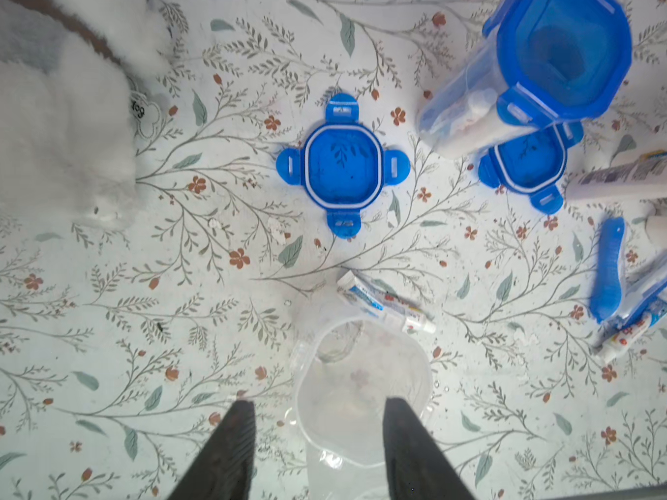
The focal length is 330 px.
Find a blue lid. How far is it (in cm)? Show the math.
Pixel: (342, 166)
Edges: (311, 197), (375, 136)
Size in the image = √((375 − 311)² + (197 − 136)²) = 88 px
True size ≈ 8.4 cm
Distance = focal length × true size ÷ size in the image = 330 × 8.4 ÷ 88 = 31.5 cm
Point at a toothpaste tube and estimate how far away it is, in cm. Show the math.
Pixel: (401, 316)
Edges: (338, 280), (429, 333)
Size in the image = √((429 − 338)² + (333 − 280)²) = 105 px
True size ≈ 10.2 cm
Distance = focal length × true size ÷ size in the image = 330 × 10.2 ÷ 105 = 32.1 cm
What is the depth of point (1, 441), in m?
0.29
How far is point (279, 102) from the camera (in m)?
0.32
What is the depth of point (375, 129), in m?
0.33
